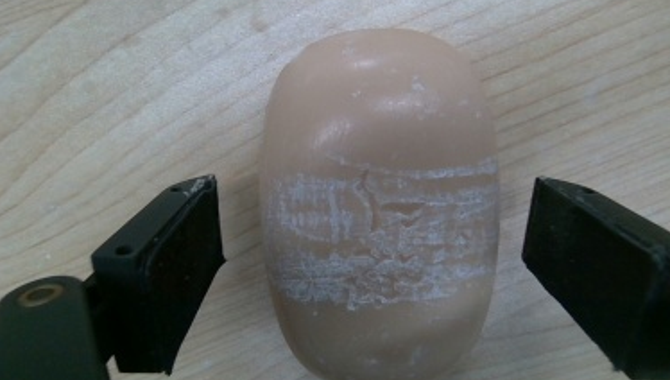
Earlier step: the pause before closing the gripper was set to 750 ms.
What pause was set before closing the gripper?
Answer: The pause was set to 750 ms.
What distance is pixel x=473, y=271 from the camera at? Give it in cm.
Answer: 8.6
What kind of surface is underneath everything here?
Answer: It is a light surface with a wood grain.
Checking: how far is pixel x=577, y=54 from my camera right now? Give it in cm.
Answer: 10.1
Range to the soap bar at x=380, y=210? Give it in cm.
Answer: 7.4
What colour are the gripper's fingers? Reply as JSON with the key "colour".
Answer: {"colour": "black"}
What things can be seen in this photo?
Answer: A rounded, soap-like bar and two gripper fingers are in view.
